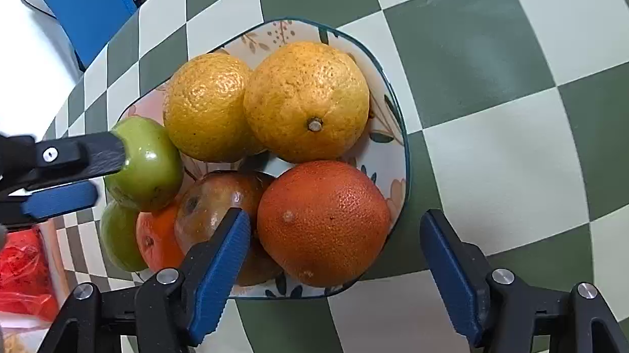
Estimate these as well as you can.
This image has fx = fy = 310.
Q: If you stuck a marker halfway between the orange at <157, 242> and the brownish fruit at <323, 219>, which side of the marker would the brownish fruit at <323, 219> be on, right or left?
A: Right.
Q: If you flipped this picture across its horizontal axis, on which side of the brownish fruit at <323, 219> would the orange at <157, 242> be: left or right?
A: Left.
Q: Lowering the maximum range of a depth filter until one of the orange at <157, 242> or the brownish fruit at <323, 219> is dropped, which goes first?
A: The orange.
